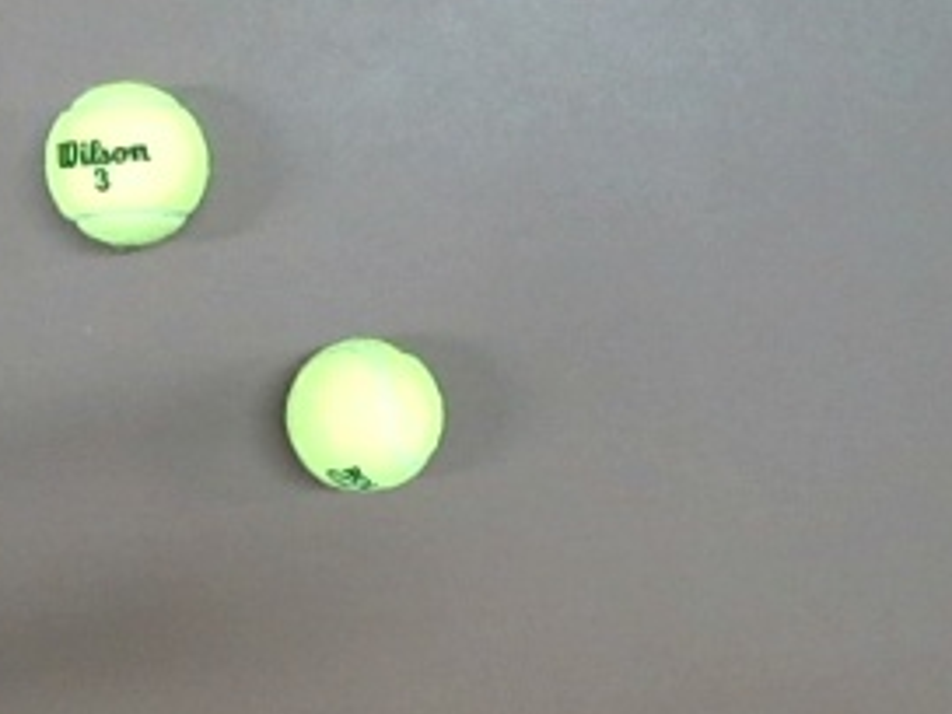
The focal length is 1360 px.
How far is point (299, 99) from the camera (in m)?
0.604
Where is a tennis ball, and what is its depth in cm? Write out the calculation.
Location: (124, 155)
Edge pixels: (69, 105), (185, 222)
Size in the image = sqrt((185 - 69)**2 + (222 - 105)**2) = 165 px
Actual size ~ 6.7 cm
Depth = focal length * actual size / size in the image = 1360 * 6.7 / 165 = 55.2 cm
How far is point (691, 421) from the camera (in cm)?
62.6
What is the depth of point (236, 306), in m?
0.620
